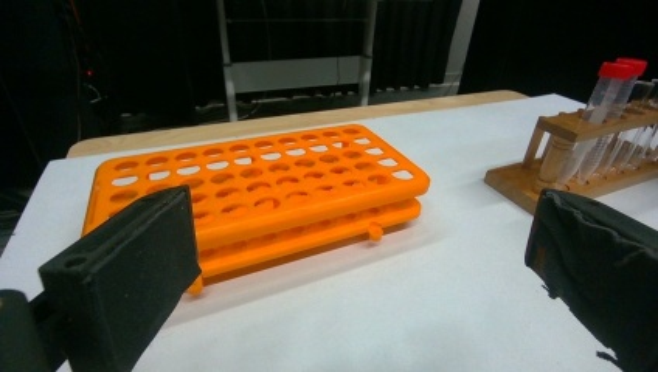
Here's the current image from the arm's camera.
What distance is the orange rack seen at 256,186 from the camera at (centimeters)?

25.7

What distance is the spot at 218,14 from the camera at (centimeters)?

149.1

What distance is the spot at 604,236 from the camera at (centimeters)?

6.5

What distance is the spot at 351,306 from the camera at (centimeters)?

22.3

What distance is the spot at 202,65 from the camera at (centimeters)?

200.0

